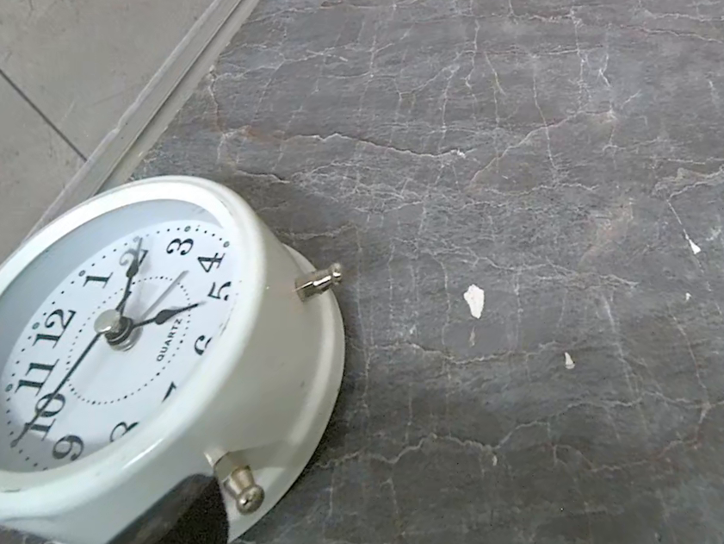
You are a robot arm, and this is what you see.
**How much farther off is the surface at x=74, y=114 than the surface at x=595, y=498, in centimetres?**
18.8 centimetres

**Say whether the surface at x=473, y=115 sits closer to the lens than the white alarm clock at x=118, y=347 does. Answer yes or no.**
No

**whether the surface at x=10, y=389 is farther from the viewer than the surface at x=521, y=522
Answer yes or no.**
Yes

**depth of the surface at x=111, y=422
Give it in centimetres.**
15.4 centimetres

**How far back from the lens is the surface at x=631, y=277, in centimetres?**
16.7 centimetres

